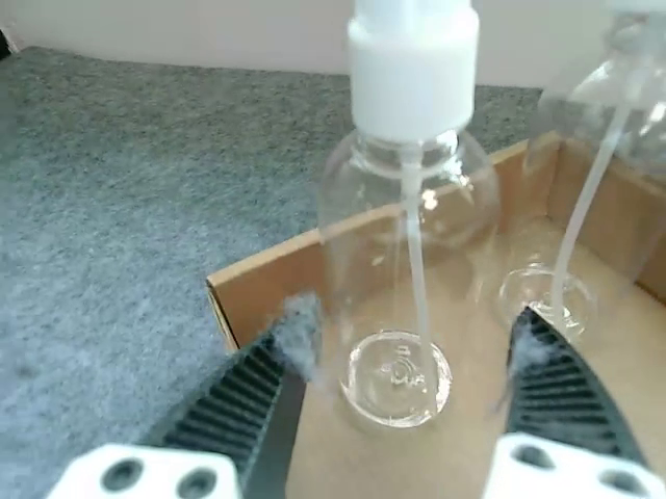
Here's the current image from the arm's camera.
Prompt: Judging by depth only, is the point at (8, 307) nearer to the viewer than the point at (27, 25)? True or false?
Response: true

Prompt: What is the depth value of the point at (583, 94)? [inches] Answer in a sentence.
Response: Relative to the camera, the point at (583, 94) sits at a depth of 4.9 in.

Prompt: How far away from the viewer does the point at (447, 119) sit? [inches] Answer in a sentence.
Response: The point at (447, 119) sits 3.8 in from the camera.

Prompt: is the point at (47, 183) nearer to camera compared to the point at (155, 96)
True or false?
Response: true

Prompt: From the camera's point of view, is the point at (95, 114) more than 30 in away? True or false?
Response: false

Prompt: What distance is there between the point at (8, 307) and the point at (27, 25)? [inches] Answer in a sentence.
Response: The point at (8, 307) and the point at (27, 25) sit about 12.4 in from each other.

